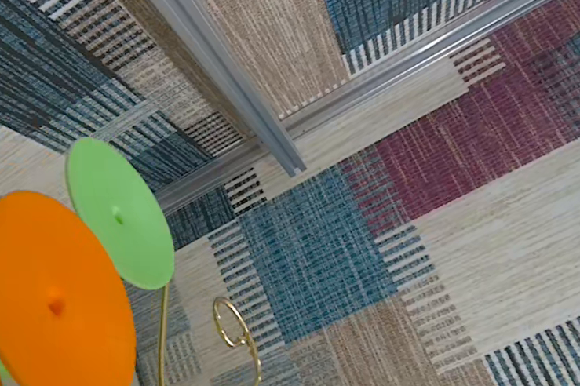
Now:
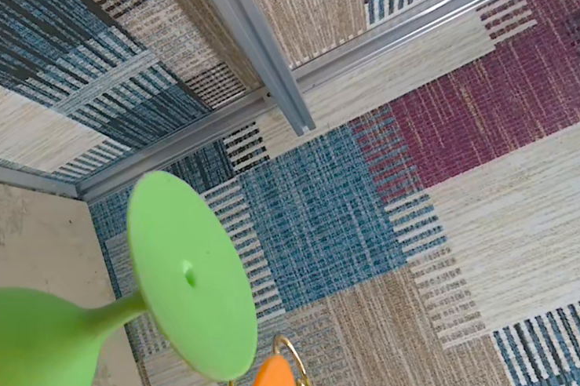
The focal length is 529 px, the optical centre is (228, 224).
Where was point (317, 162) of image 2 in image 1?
[310, 201]
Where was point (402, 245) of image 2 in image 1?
[392, 275]
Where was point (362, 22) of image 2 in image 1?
[343, 72]
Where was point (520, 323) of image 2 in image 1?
[510, 346]
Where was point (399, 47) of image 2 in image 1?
[381, 94]
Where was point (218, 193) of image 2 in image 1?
[220, 234]
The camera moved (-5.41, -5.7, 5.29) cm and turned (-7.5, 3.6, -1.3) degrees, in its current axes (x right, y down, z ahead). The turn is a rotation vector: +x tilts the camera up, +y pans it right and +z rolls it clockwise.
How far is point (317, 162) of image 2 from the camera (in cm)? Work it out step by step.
In image 1: (310, 201)
Lens distortion: small
Corrected for the turn = (310, 201) rotated by (7.5, -3.6, 1.3) degrees = (278, 133)
Shift in x = 278 - 317 = -39 px
Pixels from centre = 278 - 228 = 50 px
Depth = (focal length * move right - pixels from centre * move ahead) / shift = (529 * (-5.41) - 50 * 5.29) / (-39) = (-2861.89 - 264.5) / (-39) = -3126.39 / (-39) = 80.2 cm
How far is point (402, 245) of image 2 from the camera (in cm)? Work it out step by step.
In image 1: (392, 275)
Lens distortion: small
Corrected for the turn = (392, 275) rotated by (7.5, -3.6, 1.3) degrees = (355, 209)
Shift in x = 355 - 402 = -47 px
Pixels from centre = 355 - 228 = 127 px
Depth = (focal length * move right - pixels from centre * move ahead) / shift = (529 * (-5.41) - 127 * 5.29) / (-47) = (-2861.89 - 671.83) / (-47) = -3533.72 / (-47) = 75.2 cm
